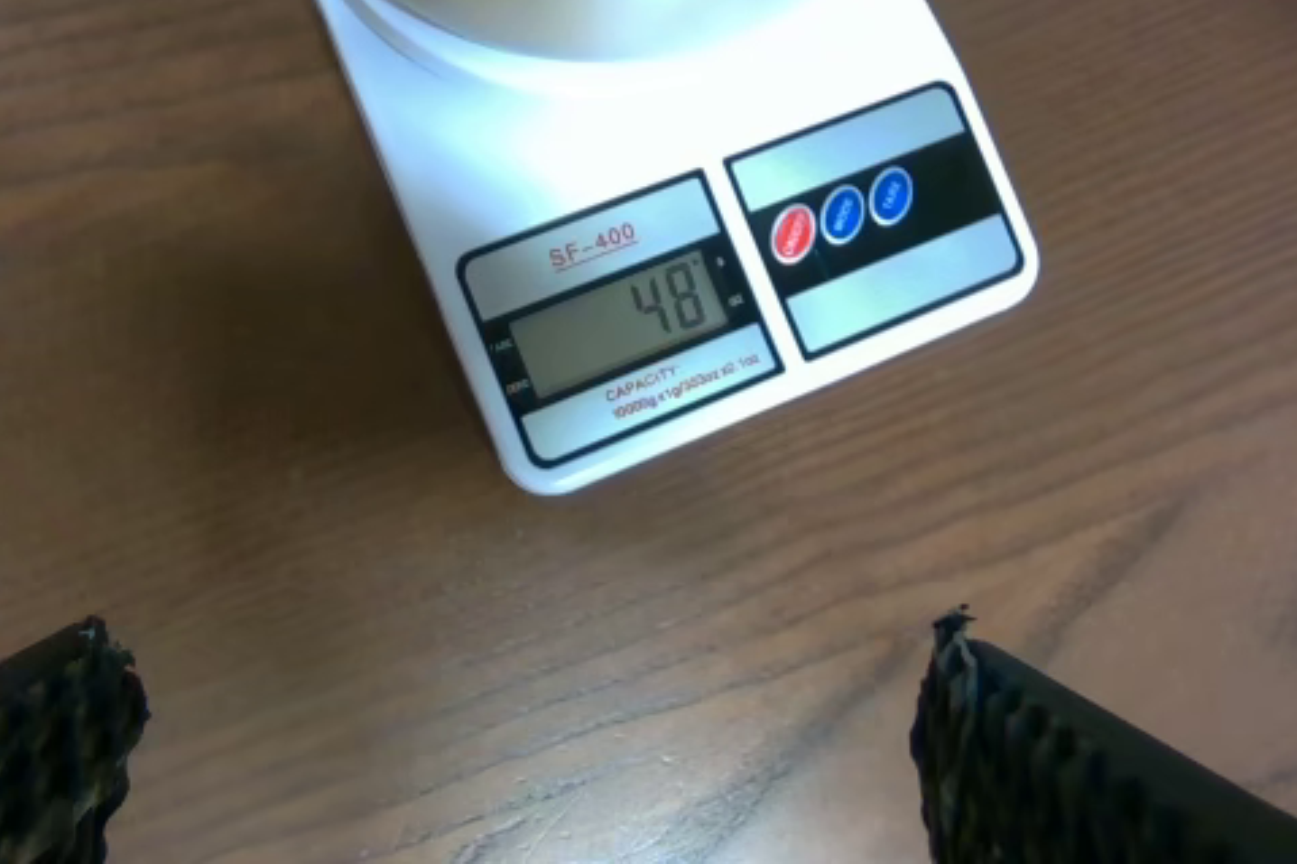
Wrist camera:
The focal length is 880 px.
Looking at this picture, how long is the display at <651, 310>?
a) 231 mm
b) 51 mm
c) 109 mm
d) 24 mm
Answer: b
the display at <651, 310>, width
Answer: 21 mm.
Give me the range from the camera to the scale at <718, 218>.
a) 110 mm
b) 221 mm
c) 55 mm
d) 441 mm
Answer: b
